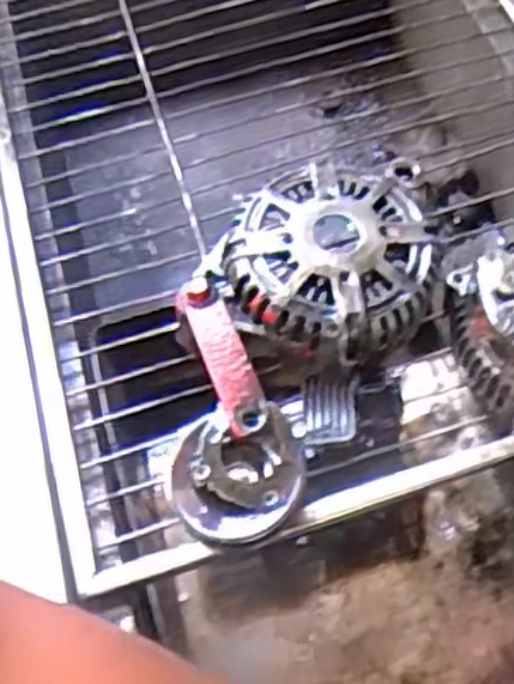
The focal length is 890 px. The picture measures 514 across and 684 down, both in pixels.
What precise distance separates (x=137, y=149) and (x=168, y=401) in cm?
20.5

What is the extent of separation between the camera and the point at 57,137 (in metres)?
0.674

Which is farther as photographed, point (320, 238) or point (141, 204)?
point (141, 204)

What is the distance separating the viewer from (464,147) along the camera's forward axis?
0.663 meters

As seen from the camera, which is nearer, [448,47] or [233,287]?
[233,287]

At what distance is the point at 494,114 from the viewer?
666mm

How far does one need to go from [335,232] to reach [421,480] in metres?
0.155

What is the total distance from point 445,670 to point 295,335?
11.11 inches

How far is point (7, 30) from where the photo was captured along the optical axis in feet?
2.341

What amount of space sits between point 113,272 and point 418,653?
34.4cm

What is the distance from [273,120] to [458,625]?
0.395m

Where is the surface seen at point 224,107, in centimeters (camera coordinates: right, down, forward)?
(-2.5, -18.3, 68.4)

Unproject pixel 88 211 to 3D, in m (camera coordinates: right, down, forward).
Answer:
(-0.120, -0.094, 0.638)

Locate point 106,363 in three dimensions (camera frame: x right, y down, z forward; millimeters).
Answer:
(-96, 13, 587)

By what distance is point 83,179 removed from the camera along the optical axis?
2.147 ft

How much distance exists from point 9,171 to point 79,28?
138 millimetres

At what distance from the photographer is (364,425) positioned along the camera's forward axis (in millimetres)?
531

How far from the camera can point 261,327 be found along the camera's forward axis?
537mm

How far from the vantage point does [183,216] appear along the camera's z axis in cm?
62.4

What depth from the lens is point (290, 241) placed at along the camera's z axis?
1.753 ft

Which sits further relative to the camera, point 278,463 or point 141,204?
point 141,204
